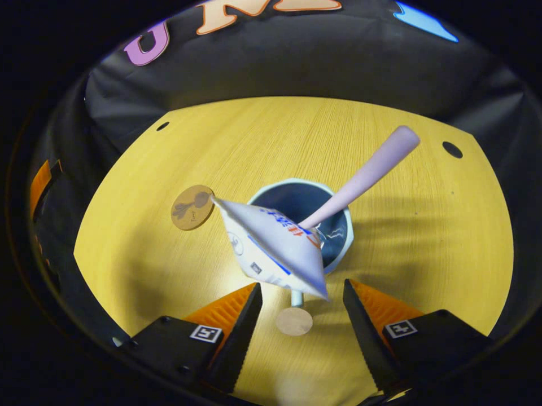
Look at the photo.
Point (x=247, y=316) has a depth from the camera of 93 mm.
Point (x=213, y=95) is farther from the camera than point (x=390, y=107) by 136 mm.
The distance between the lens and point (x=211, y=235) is 235 mm.
